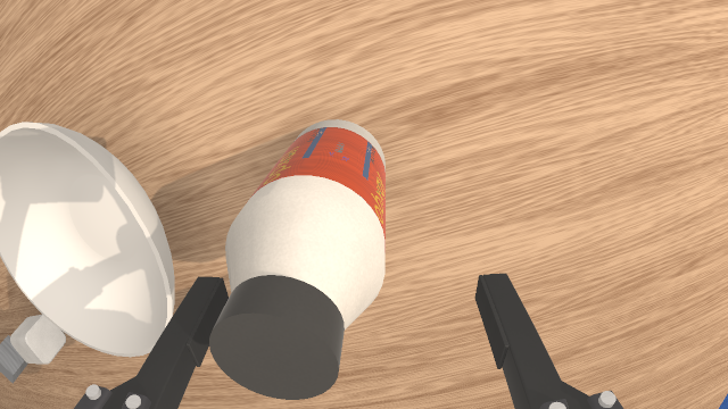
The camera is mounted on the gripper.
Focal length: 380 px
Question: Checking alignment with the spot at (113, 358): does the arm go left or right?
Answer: left

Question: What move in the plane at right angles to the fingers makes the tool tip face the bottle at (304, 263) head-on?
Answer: 8 millimetres to the left, 35 millimetres up

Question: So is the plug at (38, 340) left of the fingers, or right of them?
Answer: left

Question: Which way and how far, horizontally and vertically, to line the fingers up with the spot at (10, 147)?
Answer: 202 millimetres to the left, 50 millimetres up

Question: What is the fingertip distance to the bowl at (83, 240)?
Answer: 210 millimetres

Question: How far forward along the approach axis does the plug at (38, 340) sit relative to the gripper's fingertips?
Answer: 50 millimetres

